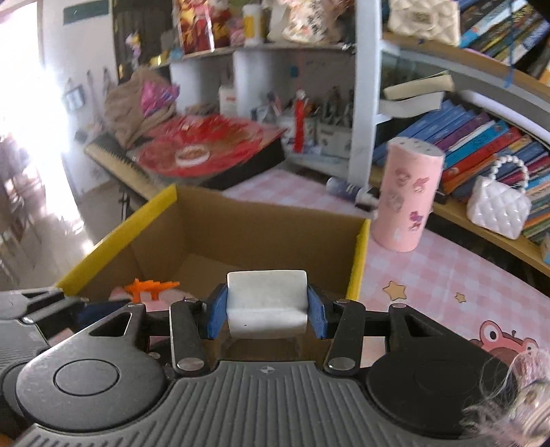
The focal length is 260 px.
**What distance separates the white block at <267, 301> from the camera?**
About 12.3 cm.

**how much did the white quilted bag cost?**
can't tell from the photo

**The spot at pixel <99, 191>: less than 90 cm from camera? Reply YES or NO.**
NO

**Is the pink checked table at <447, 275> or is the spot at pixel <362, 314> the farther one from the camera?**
The pink checked table at <447, 275> sits farther back.

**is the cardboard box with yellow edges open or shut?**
it's open at the top.

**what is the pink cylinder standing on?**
the pink checked table

